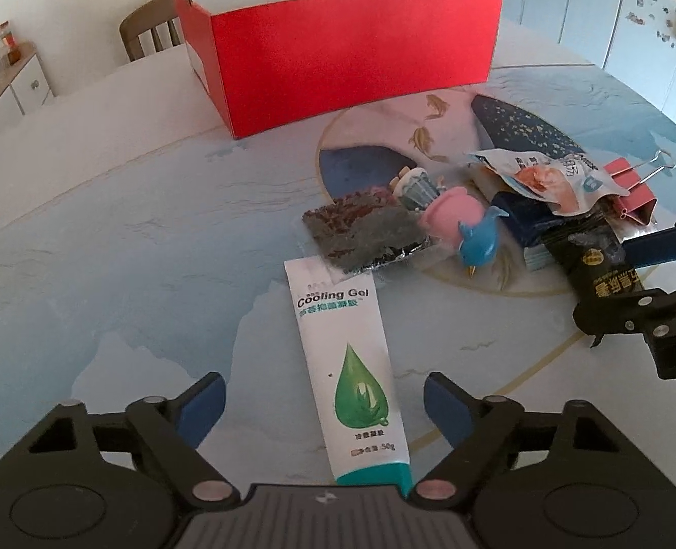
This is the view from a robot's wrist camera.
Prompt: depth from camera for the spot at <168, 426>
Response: around 77 mm

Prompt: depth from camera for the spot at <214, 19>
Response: around 194 mm

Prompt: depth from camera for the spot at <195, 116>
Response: around 314 mm

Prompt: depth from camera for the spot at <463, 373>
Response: around 166 mm

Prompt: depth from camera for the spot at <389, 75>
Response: around 296 mm

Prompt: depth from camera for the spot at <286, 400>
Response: around 161 mm

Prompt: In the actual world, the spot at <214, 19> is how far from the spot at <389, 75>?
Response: around 159 mm

